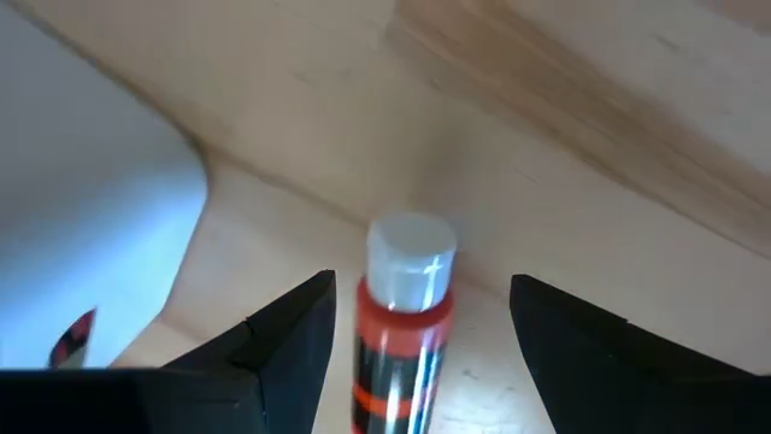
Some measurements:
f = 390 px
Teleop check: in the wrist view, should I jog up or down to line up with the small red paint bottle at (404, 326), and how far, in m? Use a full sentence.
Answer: Relative to where the jaws point in the wrist view, the small red paint bottle at (404, 326) is 0.016 meters down.
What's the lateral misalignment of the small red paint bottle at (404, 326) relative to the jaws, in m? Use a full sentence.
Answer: Laterally, the small red paint bottle at (404, 326) lies away from the gripper tips by 0.005 meters to the left.
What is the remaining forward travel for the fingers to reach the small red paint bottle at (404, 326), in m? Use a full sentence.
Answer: The fingertips would come level with the small red paint bottle at (404, 326) after a forward move of 0.005 meters.
